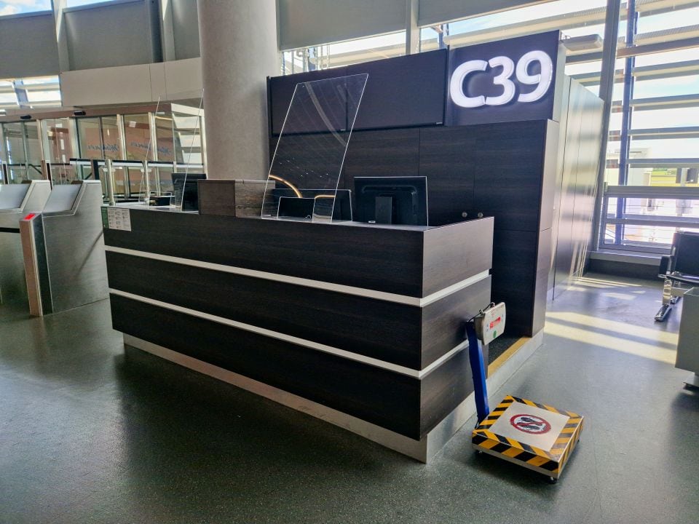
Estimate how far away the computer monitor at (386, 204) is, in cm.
236.3
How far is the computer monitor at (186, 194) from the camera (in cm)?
317.8
